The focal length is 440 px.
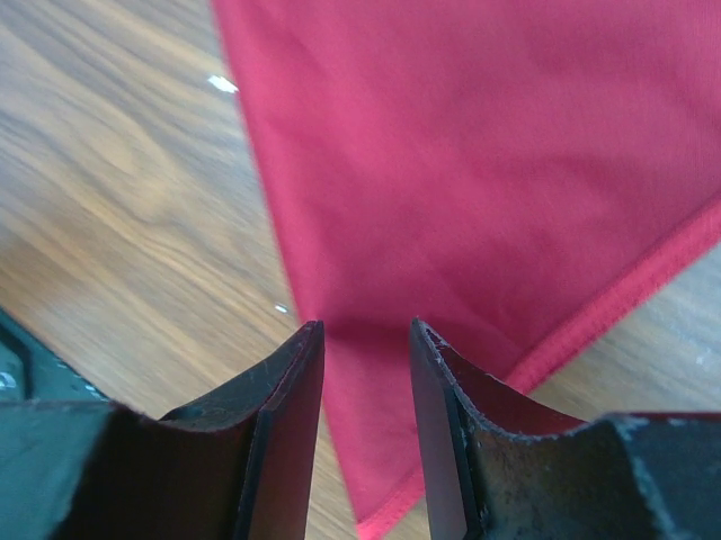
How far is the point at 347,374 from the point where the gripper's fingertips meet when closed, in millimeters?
38

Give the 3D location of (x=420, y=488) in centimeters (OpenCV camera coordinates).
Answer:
(2.2, 9.0, 18.8)

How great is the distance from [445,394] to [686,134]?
86 mm

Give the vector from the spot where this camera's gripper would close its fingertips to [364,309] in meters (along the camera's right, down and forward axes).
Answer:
(0.000, -0.006, 0.013)

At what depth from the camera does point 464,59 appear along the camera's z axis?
0.390 ft

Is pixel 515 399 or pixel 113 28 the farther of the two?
pixel 113 28

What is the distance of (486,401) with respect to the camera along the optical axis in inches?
3.18

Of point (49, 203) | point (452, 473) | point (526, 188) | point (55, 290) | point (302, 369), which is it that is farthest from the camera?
point (55, 290)

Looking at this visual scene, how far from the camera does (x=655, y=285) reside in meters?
0.122

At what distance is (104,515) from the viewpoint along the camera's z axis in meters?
0.034

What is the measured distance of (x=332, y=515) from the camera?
0.233 meters

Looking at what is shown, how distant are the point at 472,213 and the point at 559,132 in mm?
32

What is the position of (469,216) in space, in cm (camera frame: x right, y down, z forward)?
(3.0, -1.8, 13.5)

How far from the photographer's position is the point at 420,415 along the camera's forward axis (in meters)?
0.116

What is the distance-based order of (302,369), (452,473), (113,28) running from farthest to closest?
(113,28)
(302,369)
(452,473)

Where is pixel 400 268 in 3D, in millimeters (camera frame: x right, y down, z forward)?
(10, -3, 151)

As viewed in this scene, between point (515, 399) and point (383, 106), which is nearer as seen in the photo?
point (515, 399)

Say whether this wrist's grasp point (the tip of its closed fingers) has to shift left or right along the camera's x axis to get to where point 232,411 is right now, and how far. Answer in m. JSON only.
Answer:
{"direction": "left", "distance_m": 0.022}

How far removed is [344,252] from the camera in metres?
0.157

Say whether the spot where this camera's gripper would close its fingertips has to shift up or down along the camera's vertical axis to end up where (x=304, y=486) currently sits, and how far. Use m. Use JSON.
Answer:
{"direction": "down", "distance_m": 0.033}

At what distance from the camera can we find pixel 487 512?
62 mm

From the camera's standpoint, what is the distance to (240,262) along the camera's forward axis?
0.616 ft

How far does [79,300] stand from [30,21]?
144mm

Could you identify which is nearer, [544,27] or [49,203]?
[544,27]

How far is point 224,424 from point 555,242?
102 millimetres
